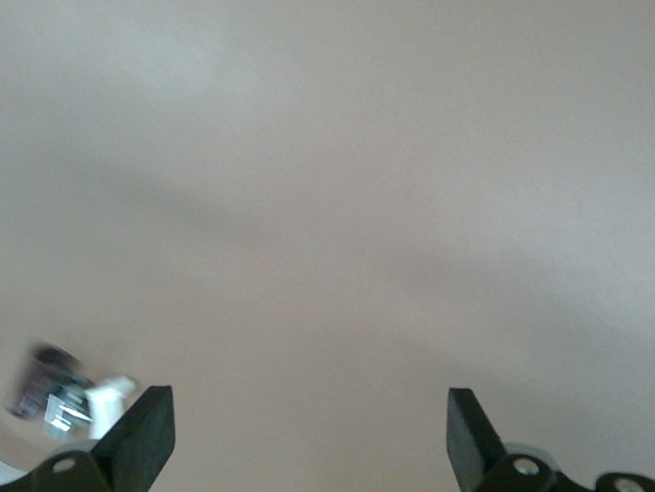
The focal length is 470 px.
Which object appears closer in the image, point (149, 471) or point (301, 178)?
point (149, 471)

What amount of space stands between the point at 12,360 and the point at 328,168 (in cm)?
34.8

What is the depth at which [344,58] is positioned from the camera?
14.91 inches

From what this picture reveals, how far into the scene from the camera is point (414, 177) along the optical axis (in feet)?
1.276

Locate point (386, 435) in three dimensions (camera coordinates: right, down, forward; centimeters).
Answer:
(5.4, 17.3, 42.6)

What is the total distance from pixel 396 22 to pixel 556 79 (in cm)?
13.8

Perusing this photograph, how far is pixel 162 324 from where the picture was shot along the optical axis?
42.6 cm

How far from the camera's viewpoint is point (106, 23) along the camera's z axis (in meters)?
0.389

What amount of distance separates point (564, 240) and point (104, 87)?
41.3cm

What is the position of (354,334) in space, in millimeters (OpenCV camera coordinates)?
(24, 78, 414)

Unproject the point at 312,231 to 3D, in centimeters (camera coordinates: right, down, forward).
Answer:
(-1.3, -1.3, 40.3)

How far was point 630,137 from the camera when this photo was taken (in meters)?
0.371

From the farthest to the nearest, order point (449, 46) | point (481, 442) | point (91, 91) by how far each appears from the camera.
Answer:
point (91, 91) → point (449, 46) → point (481, 442)

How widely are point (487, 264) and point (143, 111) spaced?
1.059ft

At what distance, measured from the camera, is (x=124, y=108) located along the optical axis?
399mm

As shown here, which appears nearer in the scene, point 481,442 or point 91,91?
point 481,442

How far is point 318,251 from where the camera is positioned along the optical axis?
40.5 cm

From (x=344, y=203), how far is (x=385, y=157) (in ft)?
0.169

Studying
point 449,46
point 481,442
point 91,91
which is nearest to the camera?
point 481,442

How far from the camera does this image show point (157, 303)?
16.67 inches

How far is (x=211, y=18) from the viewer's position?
0.382 meters

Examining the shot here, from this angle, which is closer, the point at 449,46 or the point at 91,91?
the point at 449,46

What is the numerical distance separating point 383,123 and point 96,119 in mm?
247
